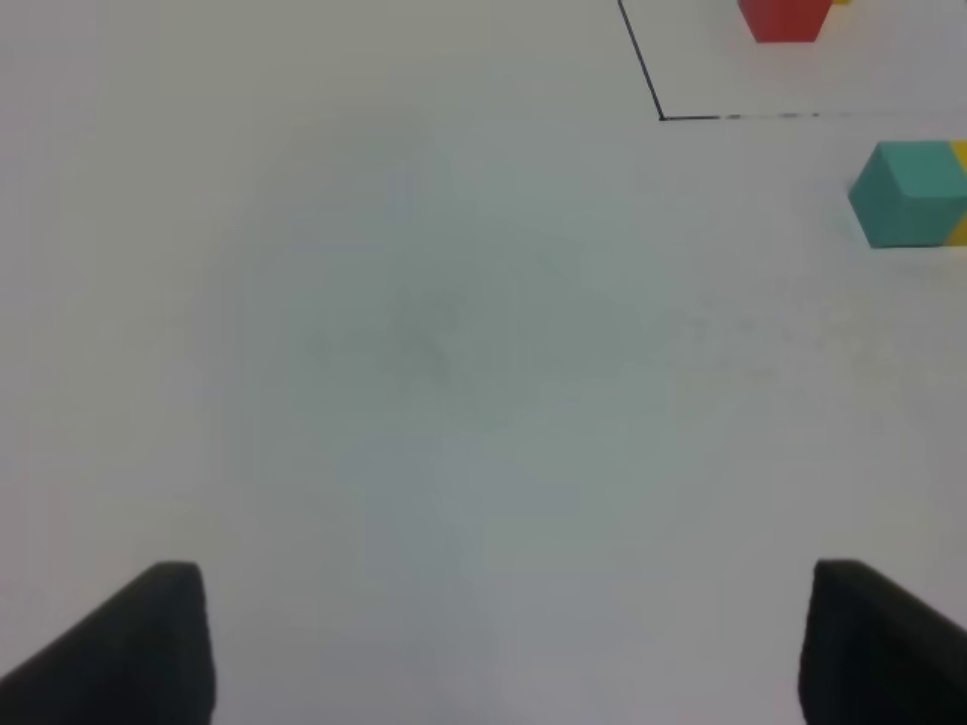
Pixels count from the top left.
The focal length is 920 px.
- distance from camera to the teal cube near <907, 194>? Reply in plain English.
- It's about 17.4 inches away.
